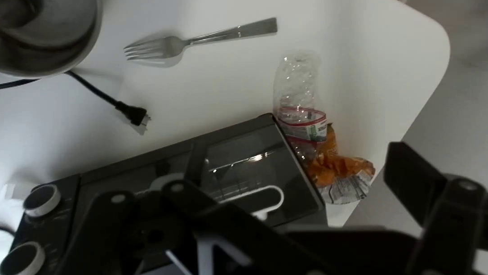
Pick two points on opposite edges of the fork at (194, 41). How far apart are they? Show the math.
Real size ≈ 20.9 cm
Edges: (125, 54), (277, 27)
Size in pixels = √((277 − 125)² + (54 − 27)²) = 154 px
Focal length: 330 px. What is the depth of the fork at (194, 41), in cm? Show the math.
Distance from the camera = focal length × real size ÷ size in pixels = 330 × 20.9 ÷ 154 = 44.8 cm
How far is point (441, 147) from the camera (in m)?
0.980
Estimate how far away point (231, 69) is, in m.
0.477
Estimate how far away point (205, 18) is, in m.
0.439
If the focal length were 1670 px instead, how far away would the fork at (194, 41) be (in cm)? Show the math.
Distance from the camera = focal length × real size ÷ size in pixels = 1670 × 20.9 ÷ 154 = 226.6 cm
